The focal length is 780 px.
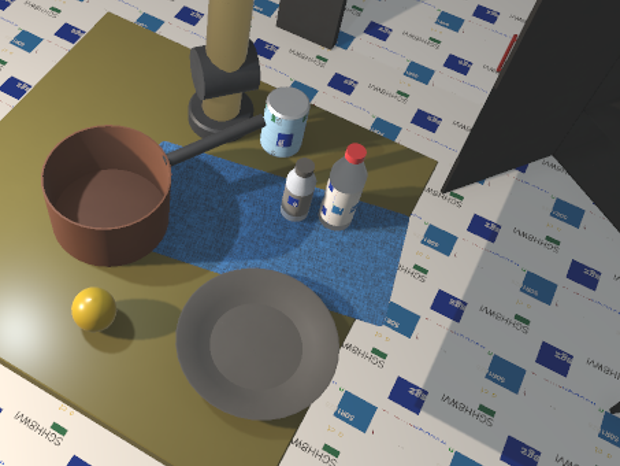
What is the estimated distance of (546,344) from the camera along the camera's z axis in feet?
7.74

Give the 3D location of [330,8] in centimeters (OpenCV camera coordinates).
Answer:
(7.1, -78.3, 273.2)

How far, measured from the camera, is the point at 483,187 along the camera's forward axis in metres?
2.64

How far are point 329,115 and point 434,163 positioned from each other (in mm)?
208

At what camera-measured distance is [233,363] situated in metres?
1.16

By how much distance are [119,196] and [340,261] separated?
38.1 cm

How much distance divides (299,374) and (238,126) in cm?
39.4

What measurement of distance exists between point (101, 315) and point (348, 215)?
429 mm

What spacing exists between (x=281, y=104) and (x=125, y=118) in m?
0.29

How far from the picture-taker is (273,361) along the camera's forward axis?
116.8 centimetres

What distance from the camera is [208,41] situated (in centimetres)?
122.2

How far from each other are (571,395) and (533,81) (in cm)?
87.5

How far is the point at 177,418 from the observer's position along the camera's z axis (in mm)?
1101

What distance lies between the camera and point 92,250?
1.17 m

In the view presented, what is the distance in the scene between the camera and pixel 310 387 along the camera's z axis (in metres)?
1.14

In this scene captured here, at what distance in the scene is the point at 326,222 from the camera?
4.279 feet

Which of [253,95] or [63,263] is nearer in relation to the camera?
[63,263]

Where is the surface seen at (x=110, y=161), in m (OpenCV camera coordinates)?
(-0.337, -0.121, 1.287)

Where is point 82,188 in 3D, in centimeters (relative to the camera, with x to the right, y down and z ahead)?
(-38.2, -7.4, 127.6)
